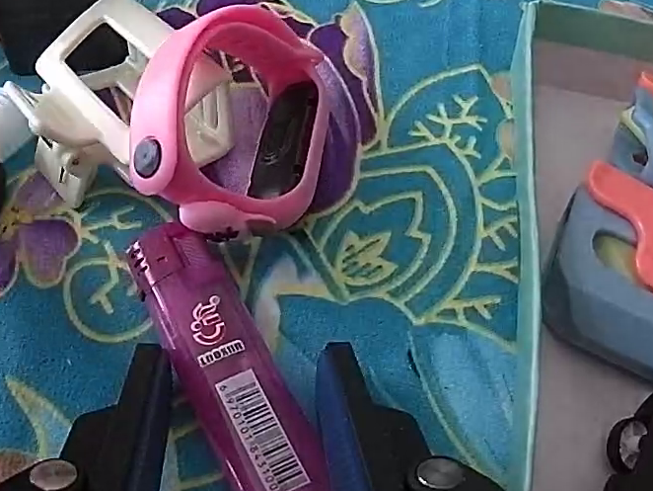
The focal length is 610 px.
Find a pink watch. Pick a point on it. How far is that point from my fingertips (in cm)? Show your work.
Where the fingertips would meet: at (241, 373), depth ≈ 12.9 cm
Pink watch: at (286, 166), depth ≈ 14.8 cm
Forward = object depth - fingertip depth = 14.8 - 12.9 = 1.9 cm
Right of the fingertips ≈ 1.1 cm
Down from the fingertips ≈ -4.6 cm
Straight-line distance = √(forward² + right² + down²) = √(1.9² + 1.1² + (-4.6)²) = 5.1 cm
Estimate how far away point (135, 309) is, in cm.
14.0
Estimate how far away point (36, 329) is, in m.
0.137
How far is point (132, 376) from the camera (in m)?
0.107
